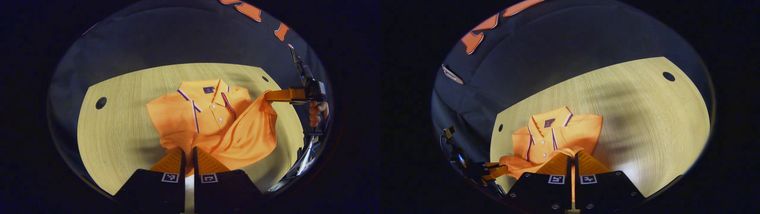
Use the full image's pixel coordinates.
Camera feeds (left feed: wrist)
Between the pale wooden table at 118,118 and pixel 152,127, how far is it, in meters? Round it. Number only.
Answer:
0.12
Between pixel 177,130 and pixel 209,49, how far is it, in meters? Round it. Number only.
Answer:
0.40
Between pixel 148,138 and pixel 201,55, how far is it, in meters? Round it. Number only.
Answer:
0.43
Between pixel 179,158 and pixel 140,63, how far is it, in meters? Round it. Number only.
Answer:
0.40
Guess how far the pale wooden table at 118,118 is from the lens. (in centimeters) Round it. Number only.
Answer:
23
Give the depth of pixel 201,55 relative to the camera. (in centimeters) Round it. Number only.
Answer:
37
